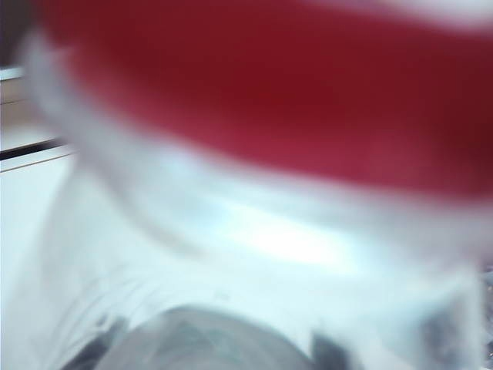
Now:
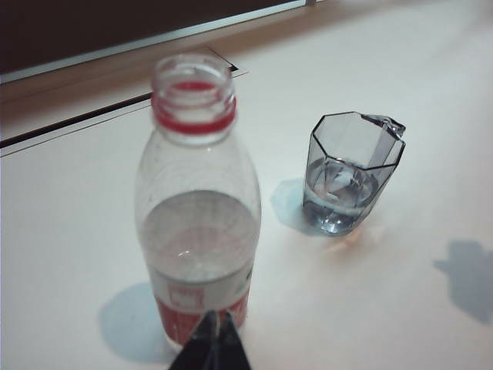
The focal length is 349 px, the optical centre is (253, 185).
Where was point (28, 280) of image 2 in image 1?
out of view
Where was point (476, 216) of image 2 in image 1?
out of view
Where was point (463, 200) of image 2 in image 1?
out of view
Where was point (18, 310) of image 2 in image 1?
out of view
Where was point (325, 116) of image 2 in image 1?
out of view
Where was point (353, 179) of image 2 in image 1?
out of view
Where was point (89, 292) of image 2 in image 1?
out of view
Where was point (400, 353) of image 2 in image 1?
out of view
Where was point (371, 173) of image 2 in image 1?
out of view
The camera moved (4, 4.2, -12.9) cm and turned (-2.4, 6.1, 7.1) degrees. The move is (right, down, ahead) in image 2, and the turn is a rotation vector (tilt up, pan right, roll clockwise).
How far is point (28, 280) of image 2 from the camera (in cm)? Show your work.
Match in image 1: out of view, so can't triangulate
Depth by eye ~ 29.8 cm
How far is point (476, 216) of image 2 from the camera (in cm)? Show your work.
Match in image 1: out of view, so can't triangulate
Depth by eye ~ 38.5 cm
